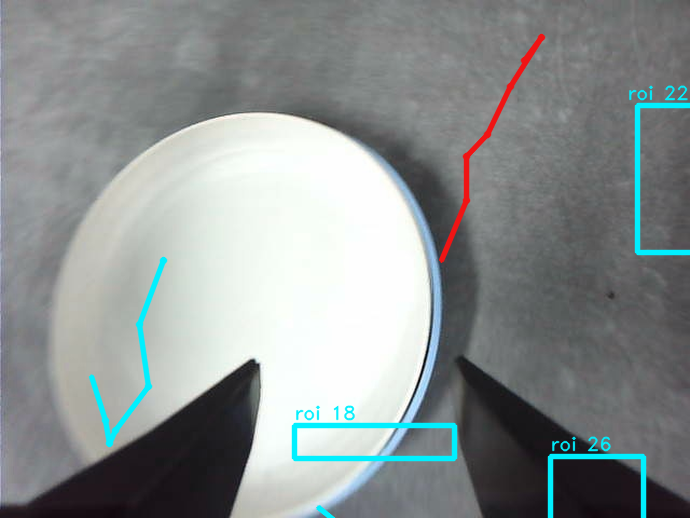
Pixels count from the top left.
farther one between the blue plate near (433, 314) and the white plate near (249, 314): The white plate
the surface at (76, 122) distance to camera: 36 cm
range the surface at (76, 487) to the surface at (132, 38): 37 cm
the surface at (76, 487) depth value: 7 cm
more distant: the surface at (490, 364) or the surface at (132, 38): The surface at (132, 38)
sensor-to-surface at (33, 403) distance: 32 cm
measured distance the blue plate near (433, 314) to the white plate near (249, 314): 11 cm
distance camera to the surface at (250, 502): 22 cm
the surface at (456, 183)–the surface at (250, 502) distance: 18 cm
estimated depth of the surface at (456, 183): 24 cm
